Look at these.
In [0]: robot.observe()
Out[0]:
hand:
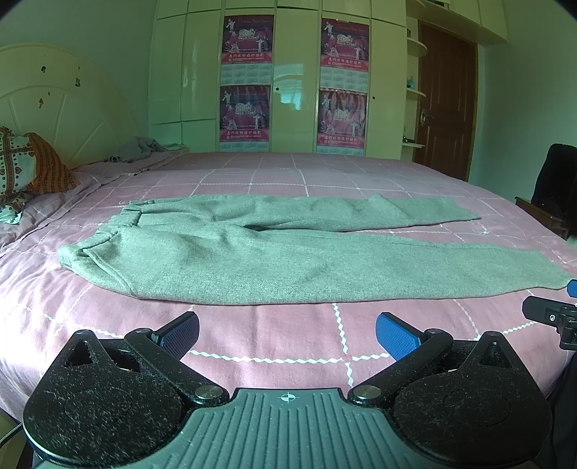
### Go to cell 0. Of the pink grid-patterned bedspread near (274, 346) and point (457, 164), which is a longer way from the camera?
point (457, 164)

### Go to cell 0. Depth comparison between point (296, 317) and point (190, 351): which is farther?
point (296, 317)

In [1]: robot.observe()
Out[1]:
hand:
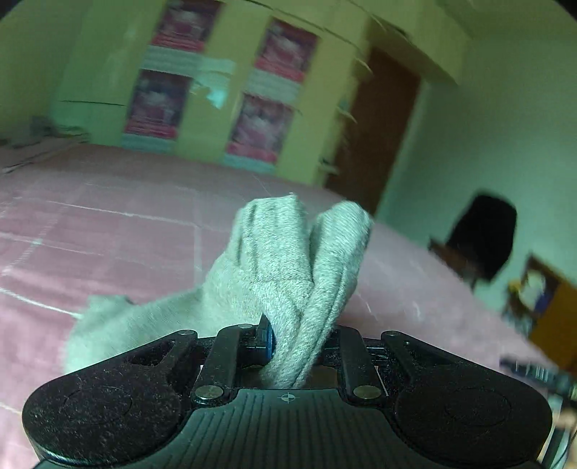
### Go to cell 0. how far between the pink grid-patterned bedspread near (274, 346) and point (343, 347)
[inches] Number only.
2.4

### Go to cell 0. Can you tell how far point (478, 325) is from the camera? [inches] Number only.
9.1

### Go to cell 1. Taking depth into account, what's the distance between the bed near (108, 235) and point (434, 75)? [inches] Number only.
136.7

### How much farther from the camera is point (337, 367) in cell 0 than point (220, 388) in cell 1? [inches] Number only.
5.6

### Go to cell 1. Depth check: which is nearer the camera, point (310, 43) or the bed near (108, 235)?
bed near (108, 235)

